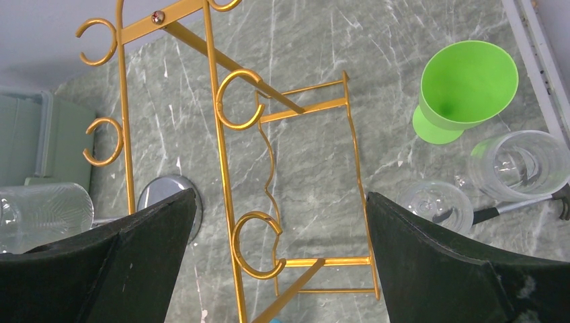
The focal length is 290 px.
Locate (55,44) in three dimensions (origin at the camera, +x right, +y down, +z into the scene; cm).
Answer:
(-49.1, -24.1, 60.3)

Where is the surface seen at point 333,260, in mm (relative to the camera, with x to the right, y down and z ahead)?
(64, 149, 431)

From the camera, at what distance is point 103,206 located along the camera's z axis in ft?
2.114

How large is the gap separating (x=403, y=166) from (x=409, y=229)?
0.378 metres

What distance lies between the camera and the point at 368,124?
47.1cm

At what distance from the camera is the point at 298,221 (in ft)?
1.623

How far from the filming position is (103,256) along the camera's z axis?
77mm

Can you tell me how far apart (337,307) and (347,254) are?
8.7 centimetres

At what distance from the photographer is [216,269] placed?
1.766 feet

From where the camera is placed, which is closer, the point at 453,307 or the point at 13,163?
the point at 453,307

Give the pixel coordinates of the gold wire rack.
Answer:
(228,121)

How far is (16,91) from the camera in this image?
52.9cm

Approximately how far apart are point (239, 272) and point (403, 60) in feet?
1.410

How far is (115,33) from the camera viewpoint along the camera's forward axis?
0.209 metres

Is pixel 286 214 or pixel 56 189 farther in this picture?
pixel 286 214

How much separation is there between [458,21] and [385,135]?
0.667 ft

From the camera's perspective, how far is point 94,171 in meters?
0.662
